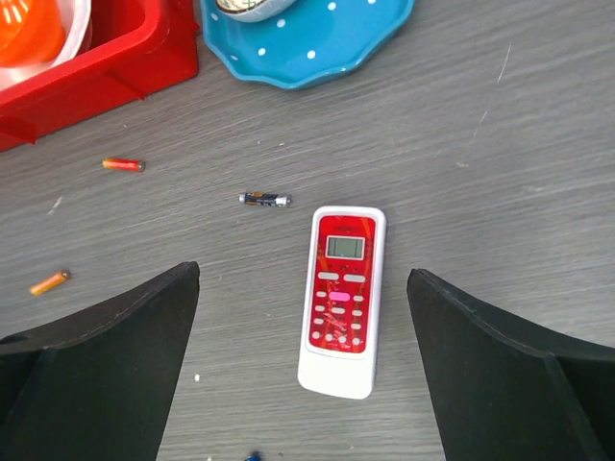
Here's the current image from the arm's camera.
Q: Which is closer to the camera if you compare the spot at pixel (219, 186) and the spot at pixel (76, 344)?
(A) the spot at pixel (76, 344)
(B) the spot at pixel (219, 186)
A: (A) the spot at pixel (76, 344)
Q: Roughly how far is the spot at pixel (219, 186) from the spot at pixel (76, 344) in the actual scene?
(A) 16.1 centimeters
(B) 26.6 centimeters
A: (B) 26.6 centimeters
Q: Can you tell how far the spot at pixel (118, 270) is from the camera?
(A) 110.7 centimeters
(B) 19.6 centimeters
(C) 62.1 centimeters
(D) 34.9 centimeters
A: (D) 34.9 centimeters
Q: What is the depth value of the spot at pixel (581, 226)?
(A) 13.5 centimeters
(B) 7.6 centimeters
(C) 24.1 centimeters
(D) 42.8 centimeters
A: (C) 24.1 centimeters
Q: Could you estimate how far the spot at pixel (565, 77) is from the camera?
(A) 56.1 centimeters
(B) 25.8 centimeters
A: (B) 25.8 centimeters
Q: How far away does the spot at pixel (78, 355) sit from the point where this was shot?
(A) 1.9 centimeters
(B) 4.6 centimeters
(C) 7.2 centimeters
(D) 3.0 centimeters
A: (C) 7.2 centimeters
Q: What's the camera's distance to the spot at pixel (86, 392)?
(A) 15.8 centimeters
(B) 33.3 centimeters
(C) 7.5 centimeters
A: (C) 7.5 centimeters
